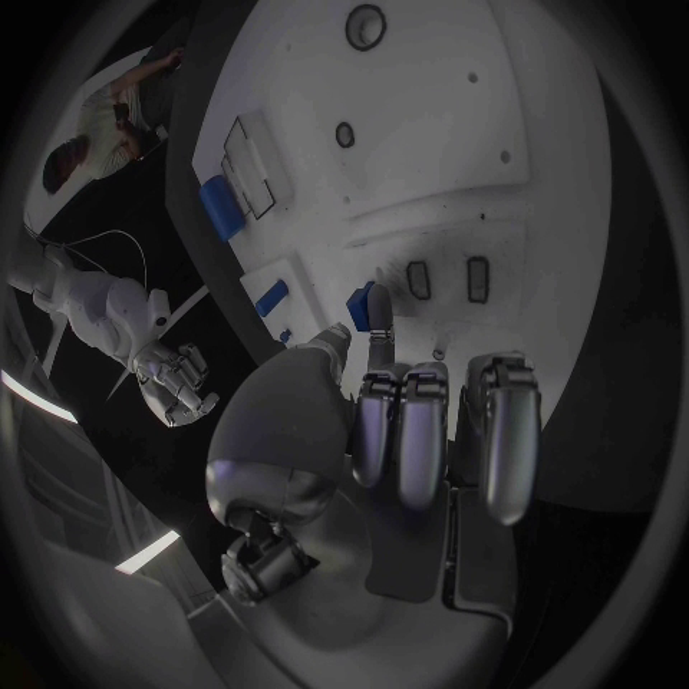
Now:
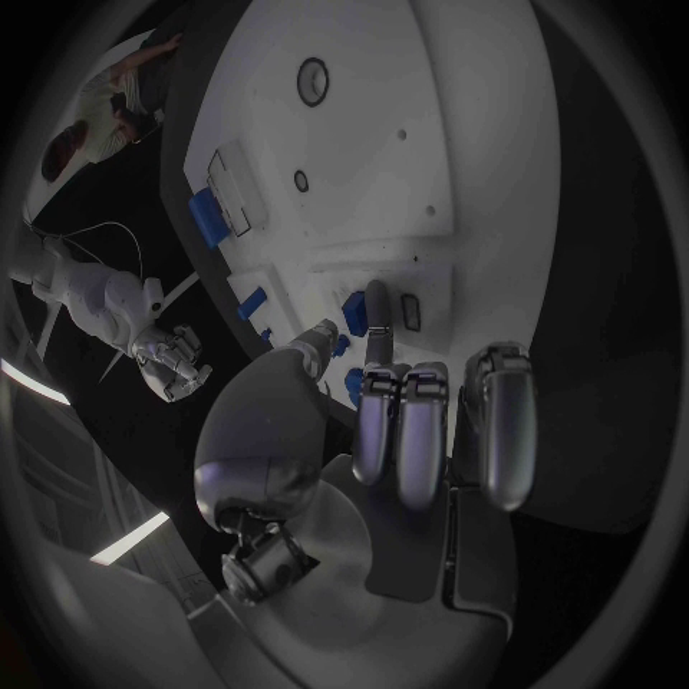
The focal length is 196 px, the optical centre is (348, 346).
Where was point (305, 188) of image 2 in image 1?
[349, 143]
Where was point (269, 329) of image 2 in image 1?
[288, 330]
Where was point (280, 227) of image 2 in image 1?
[309, 202]
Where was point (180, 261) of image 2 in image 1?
[187, 275]
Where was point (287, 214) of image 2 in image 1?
[319, 184]
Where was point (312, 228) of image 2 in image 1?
[355, 191]
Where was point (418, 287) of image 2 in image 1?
[488, 248]
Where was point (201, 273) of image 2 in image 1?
[211, 285]
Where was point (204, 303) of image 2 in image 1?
[213, 319]
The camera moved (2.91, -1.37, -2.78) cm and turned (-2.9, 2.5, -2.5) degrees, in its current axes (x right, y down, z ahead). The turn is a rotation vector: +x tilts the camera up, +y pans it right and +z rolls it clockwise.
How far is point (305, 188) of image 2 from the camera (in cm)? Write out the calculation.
Match in image 1: (349, 143)
Lens distortion: too large to triangulate
Depth ≈ 11.2 cm
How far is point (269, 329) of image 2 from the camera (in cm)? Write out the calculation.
Match in image 1: (288, 330)
Lens distortion: small
Corrected for the turn = (288, 330) rotated by (2.9, -2.5, 2.5) degrees = (279, 317)
Disparity in y = 317 - 329 = -12 px
Pixels from centre = 317 - 346 = -29 px
Depth = (focal length × move down - pixels from centre × move ahead) / disparity = (196 × (-1.37) - (-29) × (-2.78)) / (-12) = (-268.52 - 80.62) / (-12) = -349.14 / (-12) = 29.1 cm
